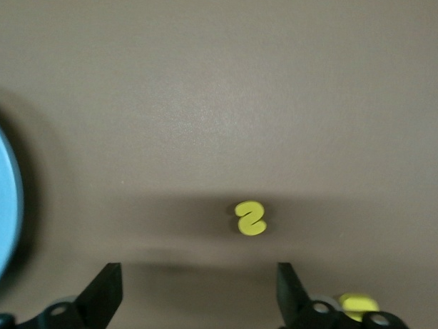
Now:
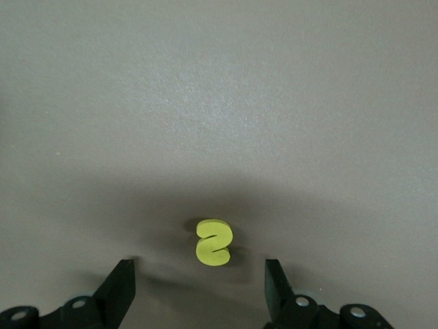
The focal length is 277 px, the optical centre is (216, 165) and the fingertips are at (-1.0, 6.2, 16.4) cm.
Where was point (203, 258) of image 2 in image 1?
[245, 231]
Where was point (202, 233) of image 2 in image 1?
[240, 212]
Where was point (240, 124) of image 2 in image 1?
[247, 126]
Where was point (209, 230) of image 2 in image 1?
[245, 209]
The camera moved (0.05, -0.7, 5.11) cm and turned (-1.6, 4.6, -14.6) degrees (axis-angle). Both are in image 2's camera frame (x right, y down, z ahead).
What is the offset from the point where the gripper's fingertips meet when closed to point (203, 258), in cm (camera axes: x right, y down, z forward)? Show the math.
Same point in image 1: (245, 231)
Lens distortion: small
Without the rotation = (245, 231) rotated by (1.6, -4.6, 14.6) degrees = (206, 225)
Parallax in y = 225 - 258 = -33 px
Pixels from centre = 225 - 165 = 60 px
Depth = (focal length * move down - pixels from centre * move ahead) / parallax = (277 * (-0.7) - 60 * 5.11) / (-33) = (-193.9 - 306.6) / (-33) = -500.5 / (-33) = 15.2 cm
Right of the camera = (x - centre x) * depth / focal length = (203 - 216) * 15.2 / 277 = -0.7 cm
Down from the camera = (y - centre y) * depth / focal length = (258 - 165) * 15.2 / 277 = 5.1 cm
From the fingertips = (right, down, depth) - fingertips = (-0.7, 5.1, 15.2) - (-1.0, 6.2, 16.4) = (0.3, -1.1, -1.2) cm
Would the fingertips close on that exact spot? maybe
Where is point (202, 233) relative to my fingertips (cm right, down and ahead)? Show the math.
Same point in image 1: (240, 212)
Lens distortion: small
Without the rotation = (240, 212) rotated by (1.6, -4.6, 14.6) degrees = (206, 206)
Parallax in y = 206 - 233 = -27 px
Pixels from centre = 206 - 165 = 41 px
Depth = (focal length * move down - pixels from centre * move ahead) / parallax = (277 * (-0.7) - 41 * 5.11) / (-27) = (-193.9 - 209.51) / (-27) = -403.41 / (-27) = 14.9 cm
Right of the camera = (x - centre x) * depth / focal length = (202 - 216) * 14.9 / 277 = -0.8 cm
Down from the camera = (y - centre y) * depth / focal length = (233 - 165) * 14.9 / 277 = 3.7 cm
From the fingertips = (right, down, depth) - fingertips = (-0.8, 3.7, 14.9) - (-1.0, 6.2, 16.4) = (0.2, -2.5, -1.5) cm
Would the fingertips close on that exact spot? no
